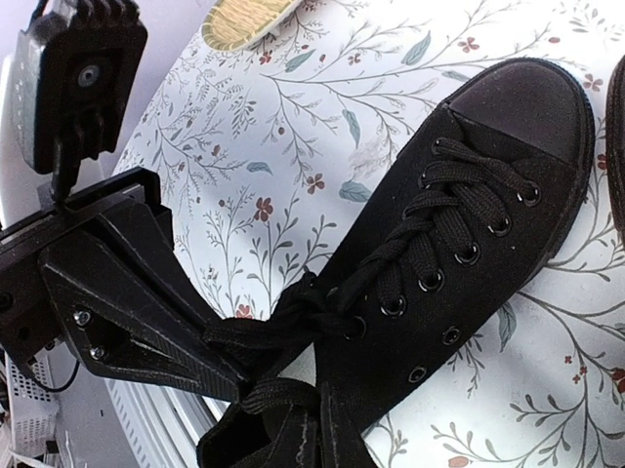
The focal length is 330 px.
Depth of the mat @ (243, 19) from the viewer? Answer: Close to 32.4 cm.
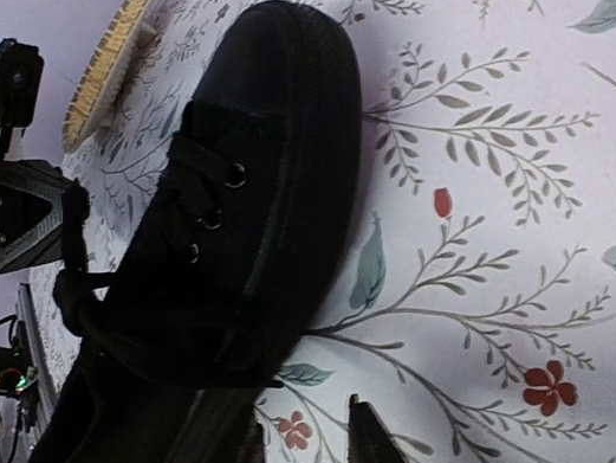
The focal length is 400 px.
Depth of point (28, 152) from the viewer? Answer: Close to 56.6 cm.
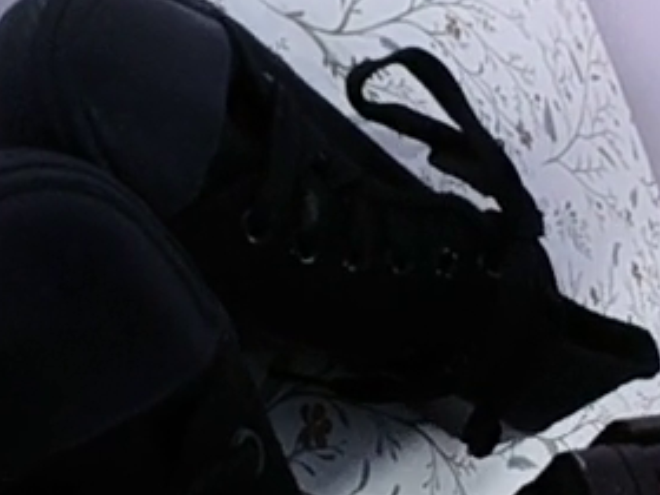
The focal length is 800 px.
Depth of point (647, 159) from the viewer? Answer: Close to 65.1 cm.
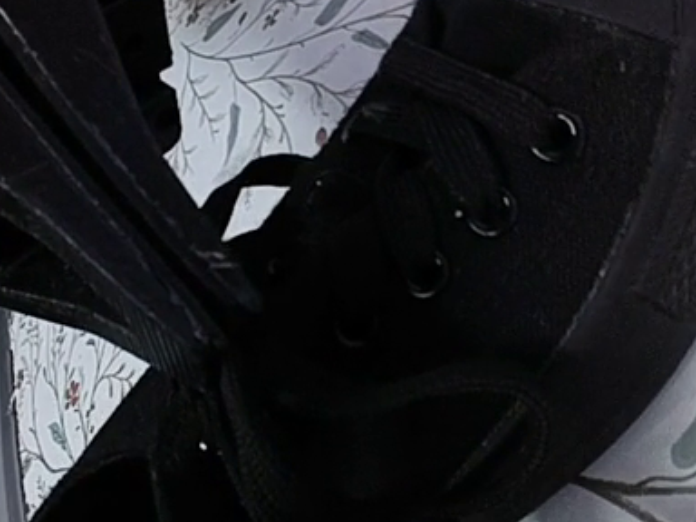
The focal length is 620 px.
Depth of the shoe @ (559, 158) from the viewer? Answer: Close to 9.2 cm.
